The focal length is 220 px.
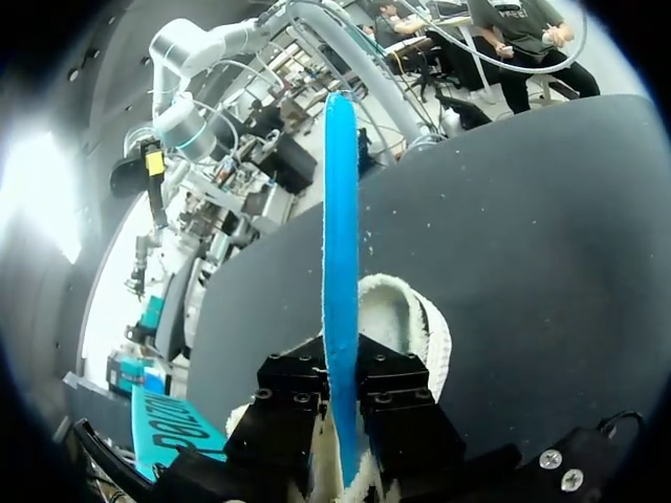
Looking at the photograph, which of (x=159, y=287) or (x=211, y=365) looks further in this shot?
(x=159, y=287)

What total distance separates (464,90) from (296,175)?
5.976 feet

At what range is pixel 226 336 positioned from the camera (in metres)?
0.346

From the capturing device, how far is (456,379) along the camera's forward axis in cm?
11.7

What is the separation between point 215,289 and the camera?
50.4cm

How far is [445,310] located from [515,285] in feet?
0.184

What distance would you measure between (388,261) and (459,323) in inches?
3.45

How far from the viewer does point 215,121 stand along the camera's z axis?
155.6 centimetres

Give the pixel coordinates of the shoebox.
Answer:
(158, 446)

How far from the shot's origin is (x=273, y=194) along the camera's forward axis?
1.947 m

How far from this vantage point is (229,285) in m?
0.444

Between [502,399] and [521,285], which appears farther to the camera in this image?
[521,285]

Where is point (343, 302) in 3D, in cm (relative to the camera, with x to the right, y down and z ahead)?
(0.1, 1.5, 7.4)

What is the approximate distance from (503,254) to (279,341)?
0.818ft

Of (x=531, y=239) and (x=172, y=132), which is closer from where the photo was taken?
(x=531, y=239)

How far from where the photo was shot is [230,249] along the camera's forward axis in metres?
2.910

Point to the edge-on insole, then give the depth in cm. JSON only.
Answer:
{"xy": [340, 242], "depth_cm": 7.2}

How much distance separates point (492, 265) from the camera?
0.135 metres

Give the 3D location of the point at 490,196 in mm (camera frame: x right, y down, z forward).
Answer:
(130, -53, 157)
